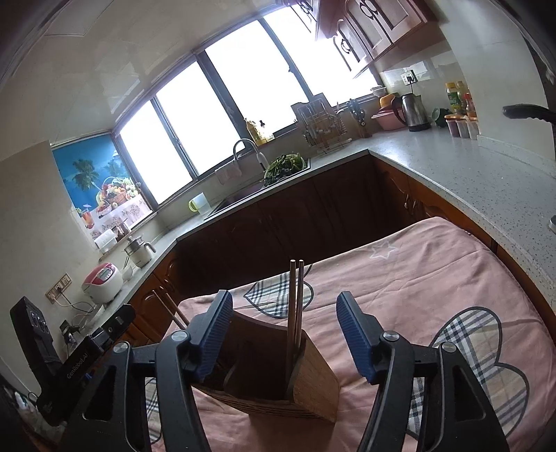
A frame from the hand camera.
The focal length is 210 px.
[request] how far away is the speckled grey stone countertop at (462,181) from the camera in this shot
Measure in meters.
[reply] 0.369
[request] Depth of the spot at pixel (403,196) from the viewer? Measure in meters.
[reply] 0.765
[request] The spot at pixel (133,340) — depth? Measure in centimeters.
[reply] 85.2
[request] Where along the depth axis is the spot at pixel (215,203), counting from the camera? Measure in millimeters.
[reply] 1856
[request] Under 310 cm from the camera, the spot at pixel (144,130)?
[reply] Yes
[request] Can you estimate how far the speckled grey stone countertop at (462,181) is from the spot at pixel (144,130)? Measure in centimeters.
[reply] 258.7
